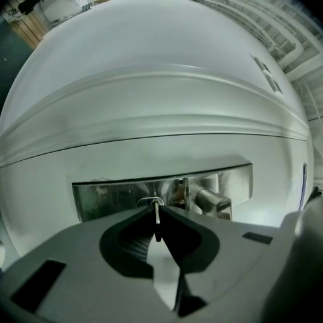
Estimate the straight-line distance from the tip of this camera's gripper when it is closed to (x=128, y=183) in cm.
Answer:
5.1

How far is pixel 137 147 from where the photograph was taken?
0.436ft

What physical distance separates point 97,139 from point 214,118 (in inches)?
7.52

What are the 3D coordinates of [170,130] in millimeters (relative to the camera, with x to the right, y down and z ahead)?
(13, -47, 138)

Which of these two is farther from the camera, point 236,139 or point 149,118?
point 236,139

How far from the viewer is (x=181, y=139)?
141 mm

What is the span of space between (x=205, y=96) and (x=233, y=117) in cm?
6.7

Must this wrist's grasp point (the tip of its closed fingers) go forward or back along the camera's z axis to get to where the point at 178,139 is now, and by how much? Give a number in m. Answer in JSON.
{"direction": "forward", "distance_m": 0.029}

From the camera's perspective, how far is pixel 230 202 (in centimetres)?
8.5

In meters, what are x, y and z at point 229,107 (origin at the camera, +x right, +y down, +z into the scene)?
(0.123, -0.097, 0.138)

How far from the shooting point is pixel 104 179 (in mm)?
126

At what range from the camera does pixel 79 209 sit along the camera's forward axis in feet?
0.383

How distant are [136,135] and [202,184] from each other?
0.391 ft

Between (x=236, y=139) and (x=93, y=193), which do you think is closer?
(x=93, y=193)

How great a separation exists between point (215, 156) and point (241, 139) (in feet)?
0.238

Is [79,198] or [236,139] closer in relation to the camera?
[79,198]

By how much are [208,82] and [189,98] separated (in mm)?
49

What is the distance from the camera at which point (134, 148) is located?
0.434ft

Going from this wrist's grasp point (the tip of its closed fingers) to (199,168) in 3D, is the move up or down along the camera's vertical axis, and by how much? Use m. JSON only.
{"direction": "up", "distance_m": 0.042}

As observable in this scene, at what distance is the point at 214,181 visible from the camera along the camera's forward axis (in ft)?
0.435

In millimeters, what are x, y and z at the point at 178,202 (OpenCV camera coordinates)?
(24, 57, 127)

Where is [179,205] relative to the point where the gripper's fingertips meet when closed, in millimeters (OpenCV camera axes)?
(27, 9, 16)

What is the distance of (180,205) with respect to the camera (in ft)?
0.415

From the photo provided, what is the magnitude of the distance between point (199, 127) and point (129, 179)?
13.4 centimetres

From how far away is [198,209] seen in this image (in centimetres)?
12.6
